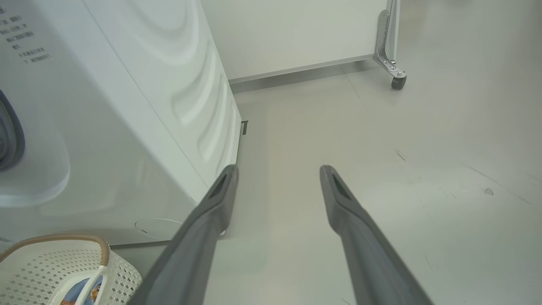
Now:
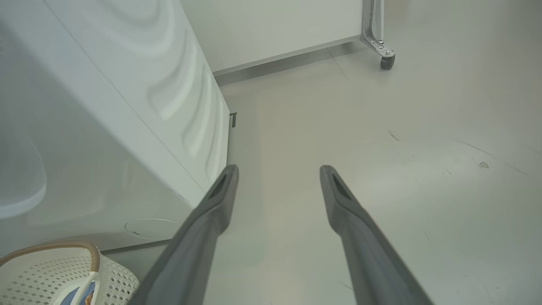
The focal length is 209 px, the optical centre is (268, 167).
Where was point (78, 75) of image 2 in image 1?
[113, 81]
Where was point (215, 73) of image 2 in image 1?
[230, 81]
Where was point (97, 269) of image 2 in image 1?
[106, 263]
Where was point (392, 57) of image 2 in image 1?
[403, 78]
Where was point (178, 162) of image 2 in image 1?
[192, 166]
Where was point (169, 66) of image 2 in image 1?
[191, 74]
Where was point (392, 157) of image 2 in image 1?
[398, 176]
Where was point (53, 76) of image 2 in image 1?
[92, 81]
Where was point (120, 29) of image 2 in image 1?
[151, 39]
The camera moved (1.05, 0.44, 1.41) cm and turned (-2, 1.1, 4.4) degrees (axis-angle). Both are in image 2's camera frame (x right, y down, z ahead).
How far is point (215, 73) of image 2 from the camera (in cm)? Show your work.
In image 1: (230, 81)
Lens distortion: small
With the camera's turn undone = (230, 81) rotated by (2, -1.1, -4.4) degrees = (218, 75)
Shift in x = 218 − 215 = 3 px, too small to triangulate
Depth by eye ≈ 93.2 cm
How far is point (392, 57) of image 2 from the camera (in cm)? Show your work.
In image 1: (403, 78)
Lens distortion: small
With the camera's turn undone = (403, 78) rotated by (2, -1.1, -4.4) degrees = (392, 60)
Shift in y = 60 − 57 = 3 px, too small to triangulate
Depth by eye ≈ 74.5 cm
